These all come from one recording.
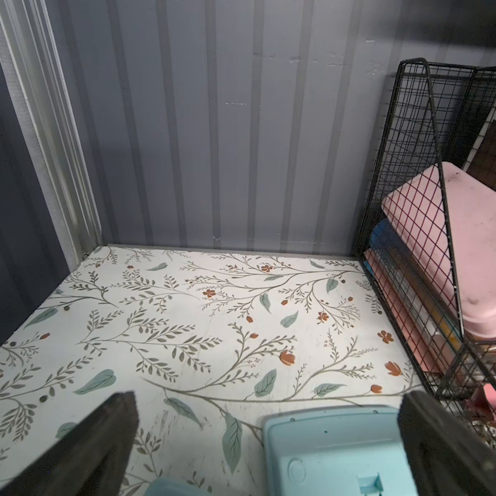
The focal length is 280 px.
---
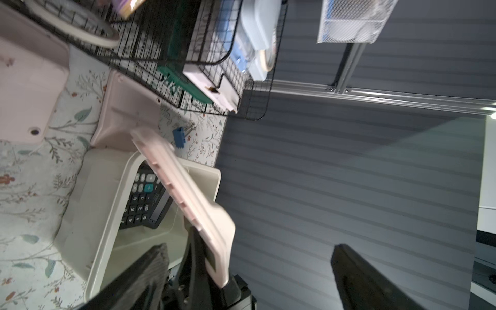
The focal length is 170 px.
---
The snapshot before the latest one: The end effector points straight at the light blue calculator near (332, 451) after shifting 1.8 in to the right and 4.2 in down.
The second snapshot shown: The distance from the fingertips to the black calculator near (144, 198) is 15.1 in.
